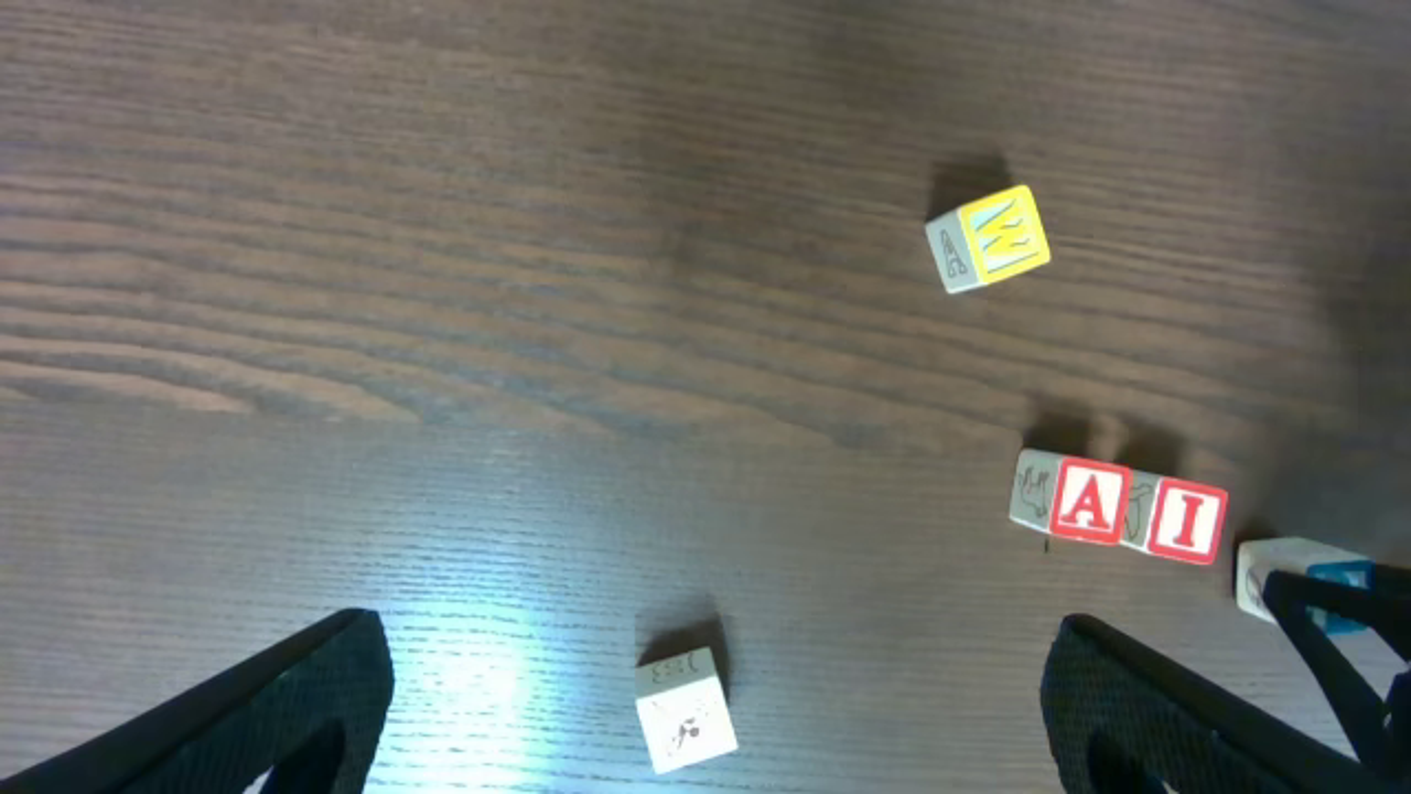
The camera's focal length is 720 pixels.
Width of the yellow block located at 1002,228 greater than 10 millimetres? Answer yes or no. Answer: Yes
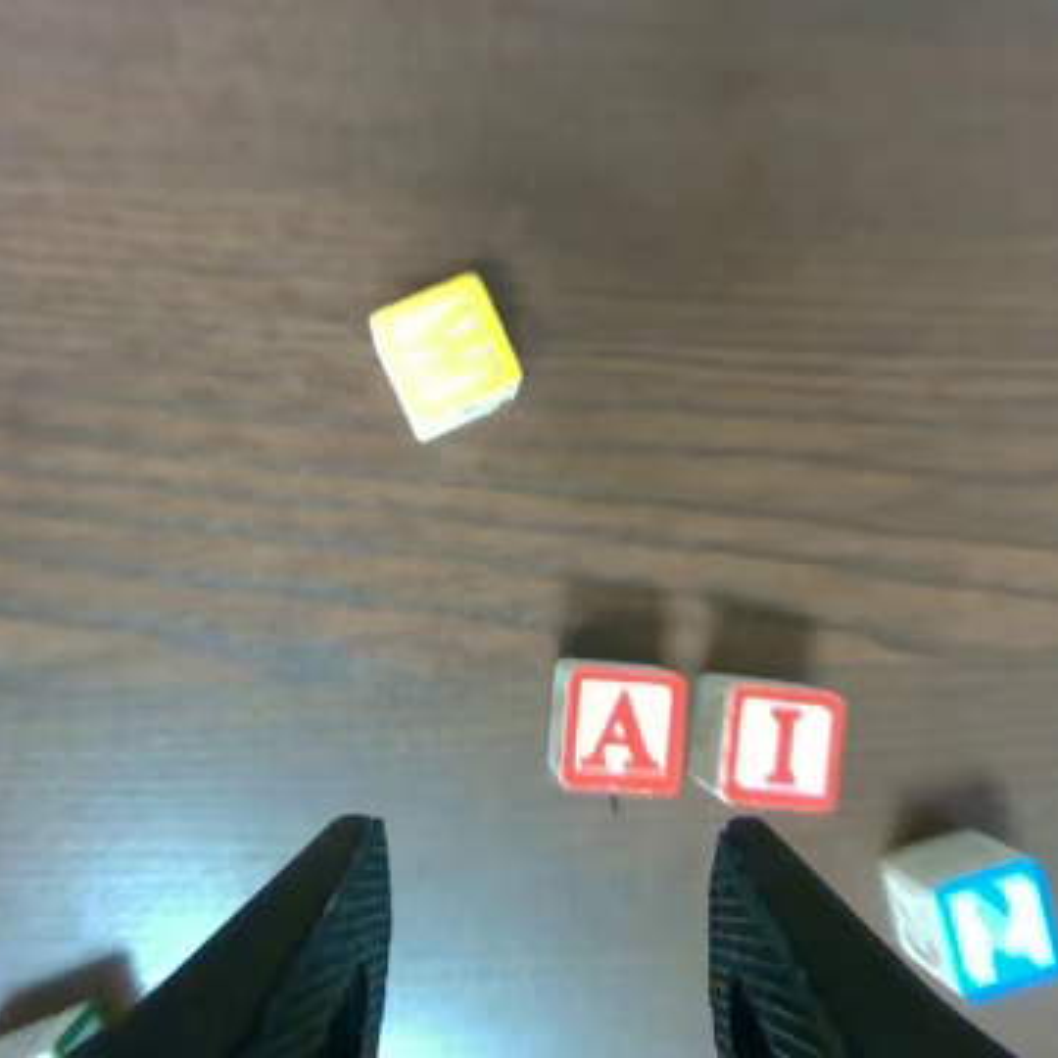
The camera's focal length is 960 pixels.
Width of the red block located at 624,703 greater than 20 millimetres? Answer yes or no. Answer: Yes
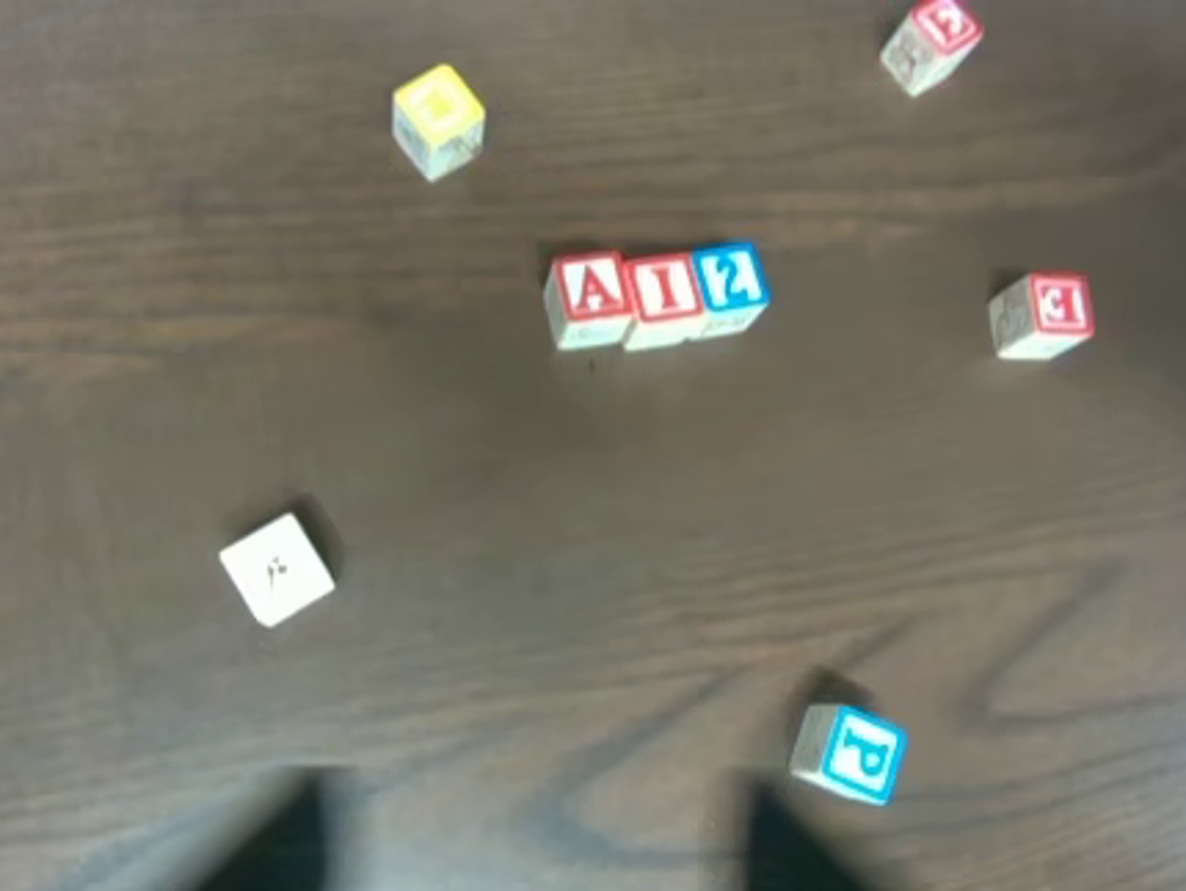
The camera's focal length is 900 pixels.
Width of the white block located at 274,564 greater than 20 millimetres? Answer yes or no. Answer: Yes
